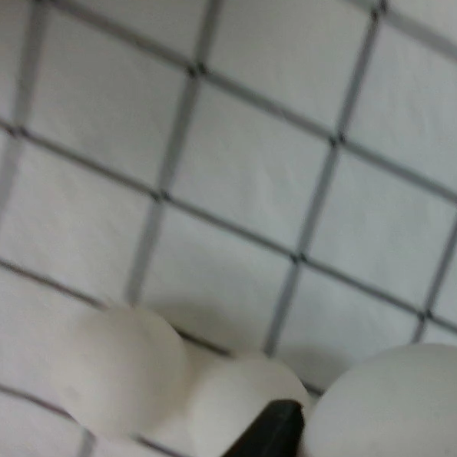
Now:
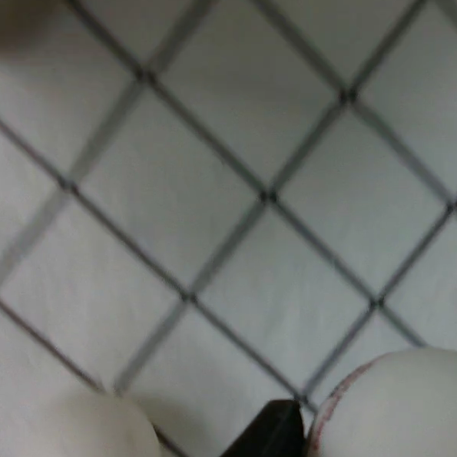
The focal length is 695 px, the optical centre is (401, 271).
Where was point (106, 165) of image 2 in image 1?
[39, 97]
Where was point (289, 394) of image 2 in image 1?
[286, 258]
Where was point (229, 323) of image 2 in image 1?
[207, 209]
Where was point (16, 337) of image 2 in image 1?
[24, 286]
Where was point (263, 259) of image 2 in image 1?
[215, 137]
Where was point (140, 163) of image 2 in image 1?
[68, 85]
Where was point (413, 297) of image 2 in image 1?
[369, 124]
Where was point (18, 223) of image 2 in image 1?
out of view
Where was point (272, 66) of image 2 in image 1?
out of view
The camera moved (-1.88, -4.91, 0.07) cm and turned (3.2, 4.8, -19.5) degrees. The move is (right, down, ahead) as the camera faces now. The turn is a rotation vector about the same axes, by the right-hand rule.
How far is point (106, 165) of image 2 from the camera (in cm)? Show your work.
Same point in image 1: (39, 97)
Lens distortion: small
With the camera's turn undone = (39, 97) rotated by (-3.2, -4.8, 19.5) degrees = (46, 7)
Disparity in y = 7 - 165 = -158 px
Pixels from centre = 7 - 271 = -264 px
Depth = (focal length * move down - pixels from centre * move ahead) / disparity = (695 * (-4.91) - (-264) * 0.07) / (-158) = (-3412.45 - (-18.48)) / (-158) = -3393.97 / (-158) = 21.5 cm
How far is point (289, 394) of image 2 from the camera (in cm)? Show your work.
Same point in image 1: (286, 258)
Lens distortion: small
With the camera's turn undone = (286, 258) rotated by (-3.2, -4.8, 19.5) degrees = (231, 248)
Disparity in y = 248 - 394 = -146 px
Pixels from centre = 248 - 271 = -23 px
Depth = (focal length * move down - pixels from centre * move ahead) / disparity = (695 * (-4.91) - (-23) * 0.07) / (-146) = (-3412.45 - (-1.61)) / (-146) = -3410.84 / (-146) = 23.4 cm
